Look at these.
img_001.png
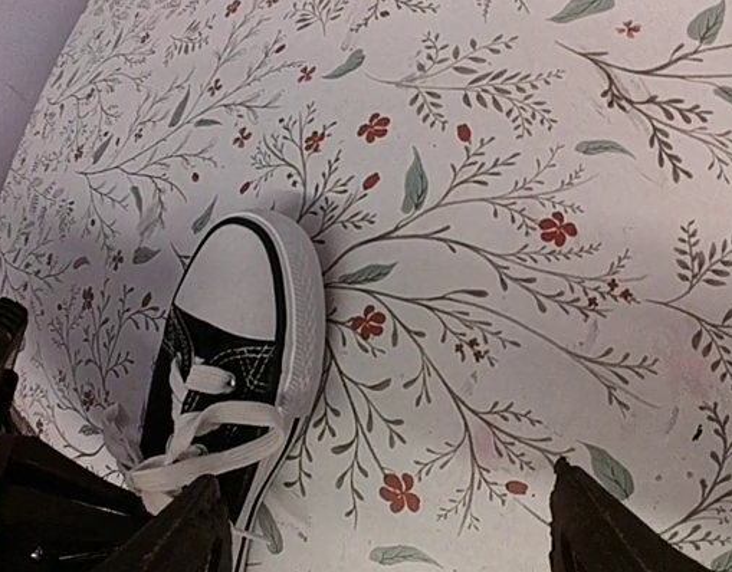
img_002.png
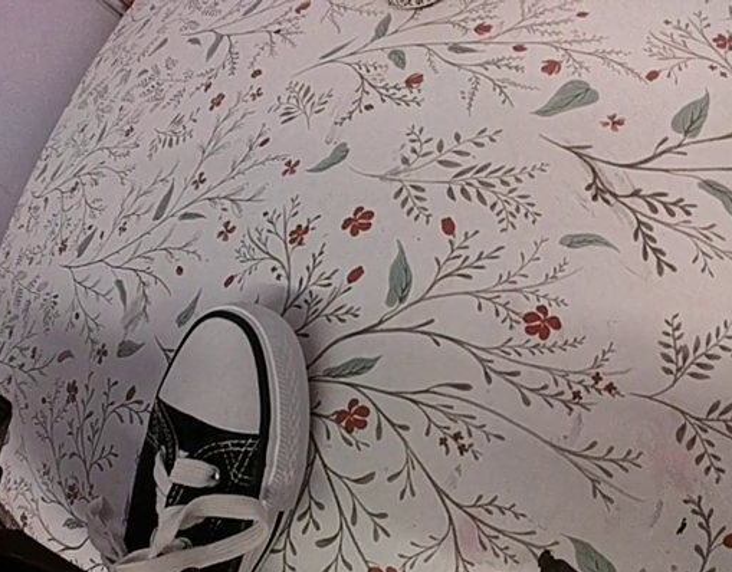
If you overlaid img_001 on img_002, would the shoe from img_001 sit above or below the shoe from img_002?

above

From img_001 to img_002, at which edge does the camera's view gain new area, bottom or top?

top

